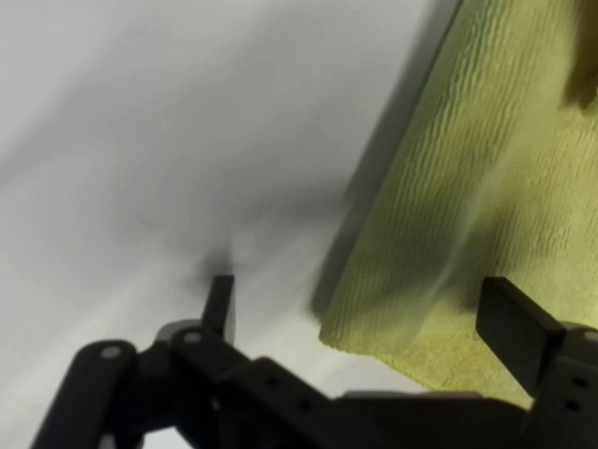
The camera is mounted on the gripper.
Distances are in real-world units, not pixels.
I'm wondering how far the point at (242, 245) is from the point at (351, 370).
6.9 cm
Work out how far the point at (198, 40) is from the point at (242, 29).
1.4 cm
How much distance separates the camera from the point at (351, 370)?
18.5 cm
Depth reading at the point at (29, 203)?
15.1 cm
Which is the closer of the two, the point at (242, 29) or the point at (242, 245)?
The point at (242, 29)
